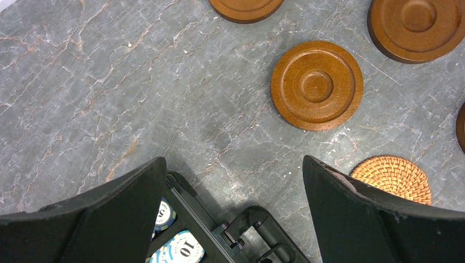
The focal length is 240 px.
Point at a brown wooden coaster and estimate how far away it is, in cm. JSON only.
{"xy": [317, 78], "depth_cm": 29.1}
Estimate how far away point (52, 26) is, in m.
0.334
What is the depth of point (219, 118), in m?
0.308
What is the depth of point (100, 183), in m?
0.322
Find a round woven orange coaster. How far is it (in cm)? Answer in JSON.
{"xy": [390, 172], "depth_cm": 28.0}
